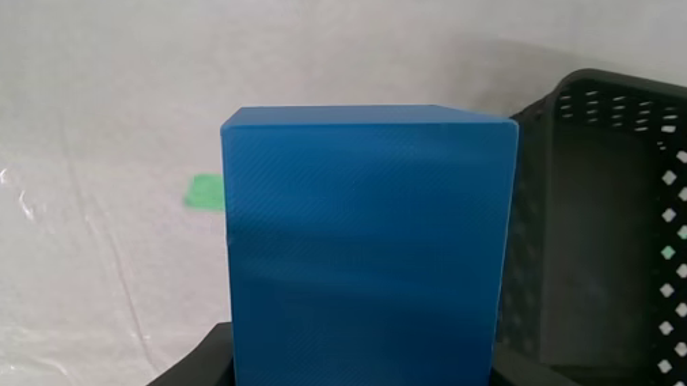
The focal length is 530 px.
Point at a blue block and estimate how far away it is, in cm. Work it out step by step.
Location: (368, 211)
Endpoints: (235, 343), (492, 334)
Span in pixels = sqrt((492 - 235)^2 + (343 - 334)^2) = 257 px
True span: about 3.9 cm
Distance = focal length * true span / span in pixels = 530 * 3.9 / 257 = 8.0 cm
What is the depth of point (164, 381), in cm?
7.7
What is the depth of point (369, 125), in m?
0.070
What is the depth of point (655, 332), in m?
0.341
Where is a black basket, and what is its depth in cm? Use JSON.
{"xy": [608, 299], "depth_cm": 33.7}
